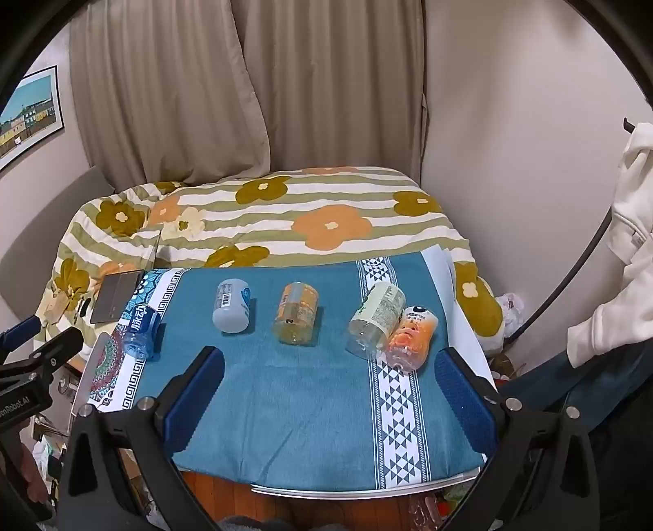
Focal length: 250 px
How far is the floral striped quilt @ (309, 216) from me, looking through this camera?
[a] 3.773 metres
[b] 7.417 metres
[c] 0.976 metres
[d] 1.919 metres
c
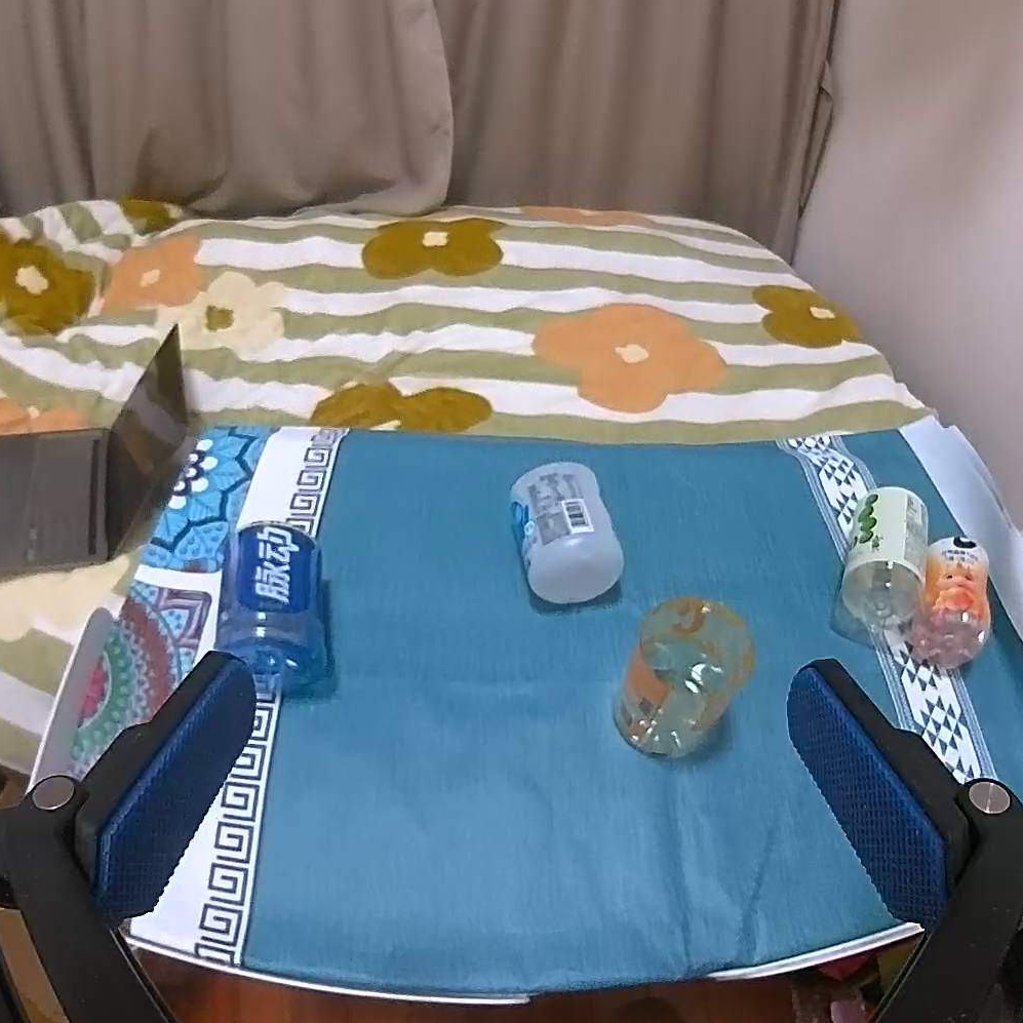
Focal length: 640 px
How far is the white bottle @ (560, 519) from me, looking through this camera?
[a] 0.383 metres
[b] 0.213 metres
a
